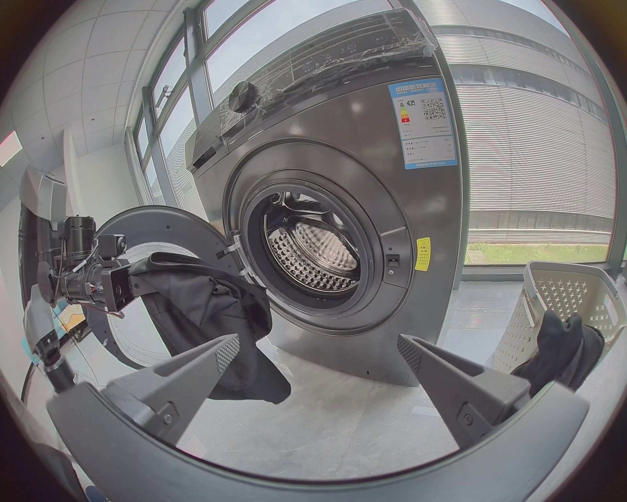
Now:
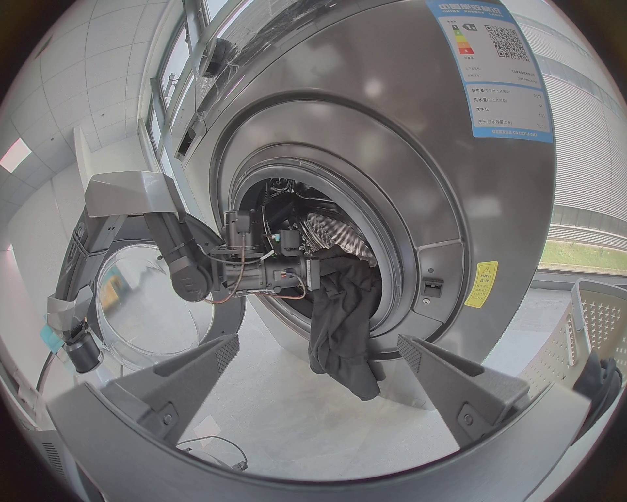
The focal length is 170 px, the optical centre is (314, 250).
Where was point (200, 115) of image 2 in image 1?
[224, 139]
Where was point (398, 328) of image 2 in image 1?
[375, 299]
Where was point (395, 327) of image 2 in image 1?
[373, 298]
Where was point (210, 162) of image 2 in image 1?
[227, 177]
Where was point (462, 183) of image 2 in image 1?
[401, 193]
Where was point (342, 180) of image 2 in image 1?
[332, 194]
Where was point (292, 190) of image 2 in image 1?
[283, 204]
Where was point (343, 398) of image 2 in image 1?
[336, 385]
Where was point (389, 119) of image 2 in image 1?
[359, 160]
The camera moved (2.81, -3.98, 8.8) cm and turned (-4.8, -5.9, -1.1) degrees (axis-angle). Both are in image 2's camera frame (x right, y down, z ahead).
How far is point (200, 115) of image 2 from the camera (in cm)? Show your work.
In image 1: (224, 139)
Lens distortion: too large to triangulate
Depth ≈ 18.9 cm
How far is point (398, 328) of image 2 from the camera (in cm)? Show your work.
In image 1: (375, 299)
Lens distortion: too large to triangulate
Depth ≈ 21.0 cm
